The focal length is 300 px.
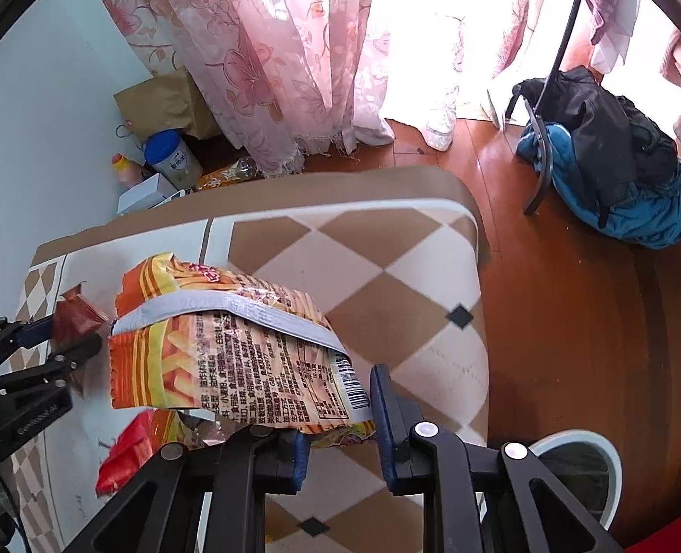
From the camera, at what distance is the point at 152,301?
7.3 cm

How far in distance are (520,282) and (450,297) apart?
54.9cm

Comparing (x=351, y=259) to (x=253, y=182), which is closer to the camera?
(x=351, y=259)

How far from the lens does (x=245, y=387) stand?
0.235 feet

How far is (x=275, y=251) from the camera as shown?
0.611 feet

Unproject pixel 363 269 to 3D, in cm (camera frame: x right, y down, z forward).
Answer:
(1.3, -0.4, 17.3)

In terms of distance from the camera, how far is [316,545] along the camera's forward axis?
0.115m

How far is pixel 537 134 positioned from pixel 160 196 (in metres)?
1.019

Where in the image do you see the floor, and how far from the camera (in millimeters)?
(585, 307), 534 millimeters

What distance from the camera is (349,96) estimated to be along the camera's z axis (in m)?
0.625

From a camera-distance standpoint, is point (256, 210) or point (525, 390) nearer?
point (256, 210)

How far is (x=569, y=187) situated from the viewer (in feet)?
1.750

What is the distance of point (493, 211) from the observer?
662 millimetres

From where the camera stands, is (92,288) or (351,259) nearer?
(351,259)

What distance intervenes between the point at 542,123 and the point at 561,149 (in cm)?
9.2

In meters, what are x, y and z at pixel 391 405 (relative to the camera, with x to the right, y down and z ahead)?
(0.016, 0.040, 0.086)

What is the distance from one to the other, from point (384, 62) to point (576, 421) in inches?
35.70

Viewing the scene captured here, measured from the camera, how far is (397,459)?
0.218 ft
